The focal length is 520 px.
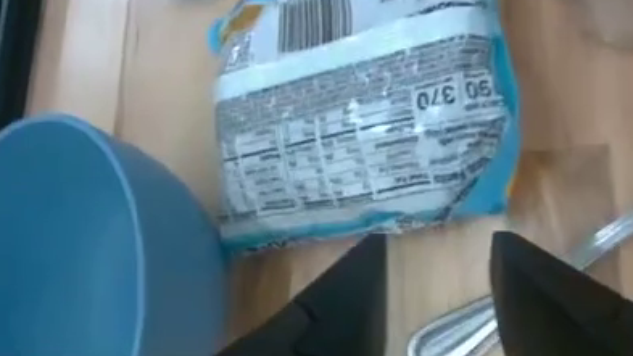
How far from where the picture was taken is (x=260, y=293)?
24.3 cm

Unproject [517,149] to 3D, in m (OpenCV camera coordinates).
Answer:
(0.066, -0.010, 0.164)

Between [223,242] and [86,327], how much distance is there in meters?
0.094

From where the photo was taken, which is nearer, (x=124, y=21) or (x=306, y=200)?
(x=306, y=200)

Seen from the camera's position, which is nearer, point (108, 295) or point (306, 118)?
point (306, 118)

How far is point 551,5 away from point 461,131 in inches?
2.74

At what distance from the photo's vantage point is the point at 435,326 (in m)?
0.191

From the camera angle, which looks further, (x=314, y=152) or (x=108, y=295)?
(x=108, y=295)

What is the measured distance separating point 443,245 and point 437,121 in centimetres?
5.5

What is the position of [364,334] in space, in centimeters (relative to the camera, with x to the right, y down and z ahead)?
(0.7, 2.2, 7.3)

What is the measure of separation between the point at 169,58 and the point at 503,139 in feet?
0.689

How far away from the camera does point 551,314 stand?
0.233ft

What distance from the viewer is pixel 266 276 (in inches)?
9.56

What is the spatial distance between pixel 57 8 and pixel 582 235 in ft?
1.208

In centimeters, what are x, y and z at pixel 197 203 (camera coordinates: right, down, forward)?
(-4.9, 1.1, 23.1)

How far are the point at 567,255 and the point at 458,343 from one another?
0.051m

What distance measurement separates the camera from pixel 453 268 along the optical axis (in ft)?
0.629

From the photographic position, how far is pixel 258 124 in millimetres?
201

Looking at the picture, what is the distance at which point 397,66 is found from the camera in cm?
17.2

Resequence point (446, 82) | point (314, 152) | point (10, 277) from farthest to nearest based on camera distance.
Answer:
point (10, 277)
point (314, 152)
point (446, 82)

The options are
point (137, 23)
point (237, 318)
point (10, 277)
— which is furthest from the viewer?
point (137, 23)

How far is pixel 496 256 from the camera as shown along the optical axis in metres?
0.098

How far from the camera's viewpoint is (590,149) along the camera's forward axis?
0.169 meters
